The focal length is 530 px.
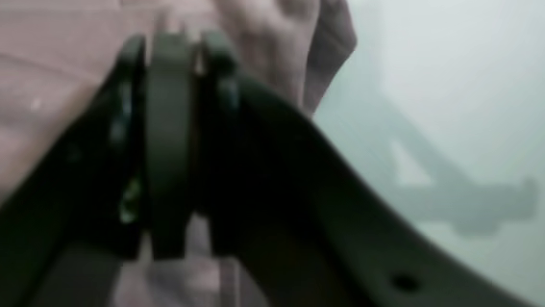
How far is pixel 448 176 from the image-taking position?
22.7cm

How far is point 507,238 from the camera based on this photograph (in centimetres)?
22.8

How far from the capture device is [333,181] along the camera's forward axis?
7.6 centimetres

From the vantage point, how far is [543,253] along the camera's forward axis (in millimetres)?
230

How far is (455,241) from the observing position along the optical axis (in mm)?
226

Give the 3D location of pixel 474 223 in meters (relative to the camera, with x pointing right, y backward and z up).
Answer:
(0.077, -0.227, -0.026)

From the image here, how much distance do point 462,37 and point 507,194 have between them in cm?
6.5

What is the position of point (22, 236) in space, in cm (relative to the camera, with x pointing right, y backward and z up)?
(-3.1, -6.3, -1.0)

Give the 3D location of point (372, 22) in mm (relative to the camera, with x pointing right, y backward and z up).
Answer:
(41, -225, 55)

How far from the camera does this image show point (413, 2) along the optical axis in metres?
0.227

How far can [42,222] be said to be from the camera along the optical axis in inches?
2.58

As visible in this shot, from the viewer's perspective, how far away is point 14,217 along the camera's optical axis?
6.6 centimetres

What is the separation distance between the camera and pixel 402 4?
0.226 meters
